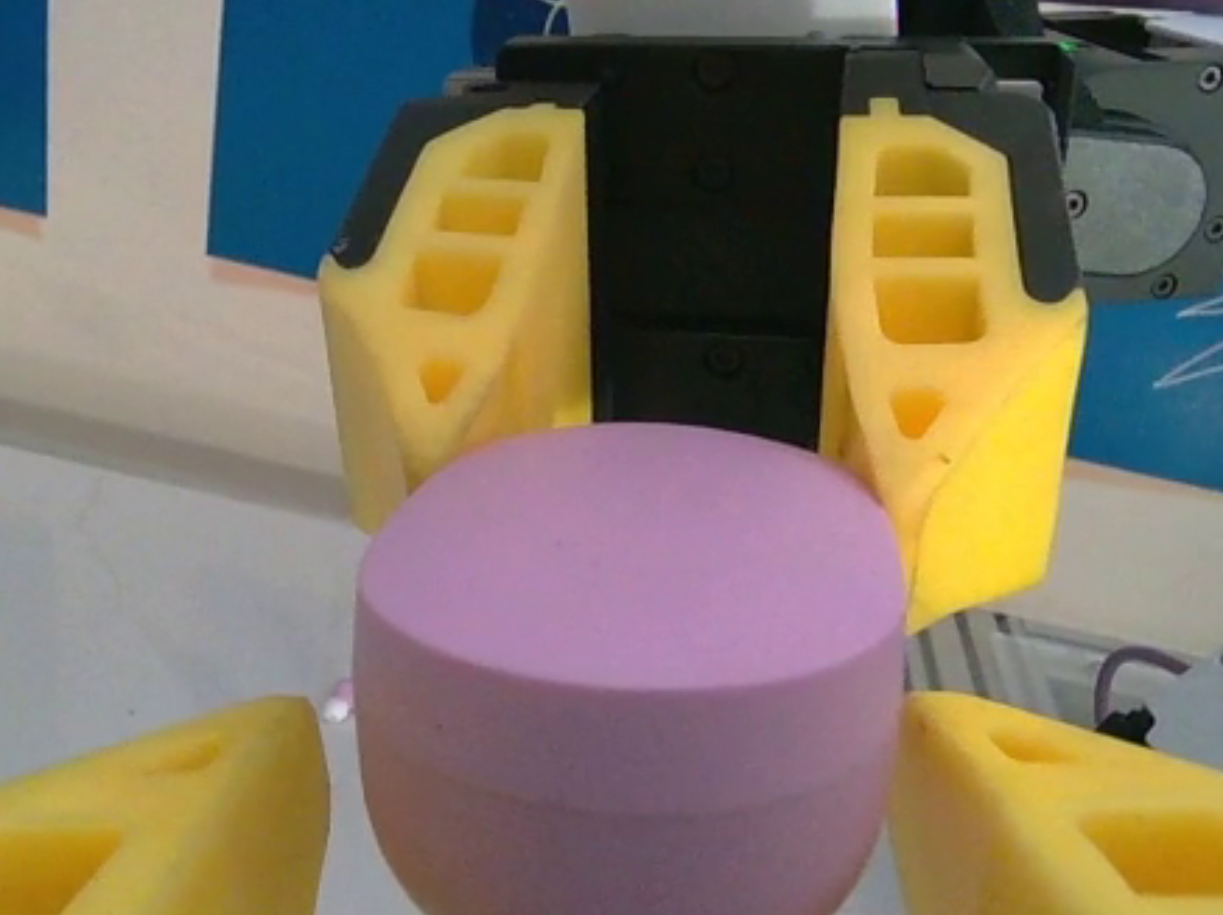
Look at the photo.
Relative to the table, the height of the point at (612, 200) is 364 millimetres.
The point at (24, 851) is 349 millimetres above the table.
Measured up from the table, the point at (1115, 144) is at 378 millimetres.
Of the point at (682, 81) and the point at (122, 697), the point at (122, 697) is lower.
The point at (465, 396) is 360 millimetres above the table.
